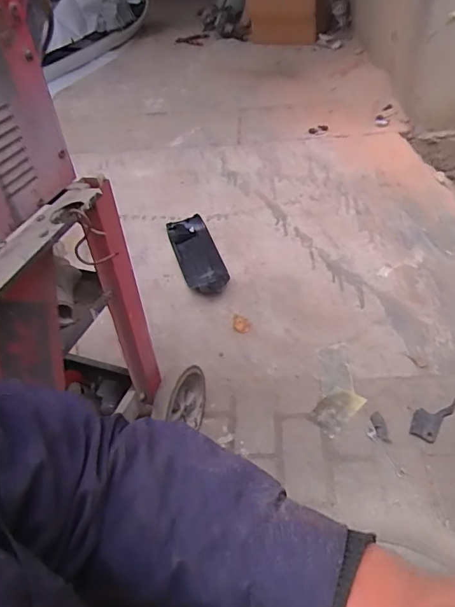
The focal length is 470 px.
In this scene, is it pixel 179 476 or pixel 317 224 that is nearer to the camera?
pixel 179 476

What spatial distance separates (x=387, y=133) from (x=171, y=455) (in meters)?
1.513

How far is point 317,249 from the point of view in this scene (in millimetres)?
1339

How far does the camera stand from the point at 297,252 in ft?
4.405

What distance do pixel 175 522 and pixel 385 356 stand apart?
0.910 meters

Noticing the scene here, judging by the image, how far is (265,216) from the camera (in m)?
1.440

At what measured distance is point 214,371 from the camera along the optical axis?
1163 millimetres

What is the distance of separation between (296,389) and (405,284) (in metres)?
0.429

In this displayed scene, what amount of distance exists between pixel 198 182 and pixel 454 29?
893 millimetres

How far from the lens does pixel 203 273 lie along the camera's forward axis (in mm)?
1332

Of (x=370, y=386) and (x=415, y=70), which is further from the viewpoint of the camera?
(x=415, y=70)

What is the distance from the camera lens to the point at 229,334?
1.221 metres

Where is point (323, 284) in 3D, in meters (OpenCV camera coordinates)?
(0.263, -0.052, 1.269)

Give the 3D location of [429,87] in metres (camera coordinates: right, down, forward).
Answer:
(0.673, -0.721, 1.517)

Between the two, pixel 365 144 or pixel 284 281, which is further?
pixel 365 144

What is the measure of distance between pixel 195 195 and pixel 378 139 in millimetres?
656

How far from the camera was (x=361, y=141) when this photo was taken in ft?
5.117

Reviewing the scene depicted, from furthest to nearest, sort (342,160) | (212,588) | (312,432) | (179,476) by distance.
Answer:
(342,160) > (312,432) > (179,476) > (212,588)

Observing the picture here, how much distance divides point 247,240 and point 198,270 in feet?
0.580

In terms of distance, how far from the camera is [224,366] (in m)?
1.171

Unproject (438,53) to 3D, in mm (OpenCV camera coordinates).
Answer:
(659, -781, 1415)

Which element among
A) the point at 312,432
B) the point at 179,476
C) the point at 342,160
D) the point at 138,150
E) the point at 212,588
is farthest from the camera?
the point at 138,150

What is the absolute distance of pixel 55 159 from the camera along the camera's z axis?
663 mm
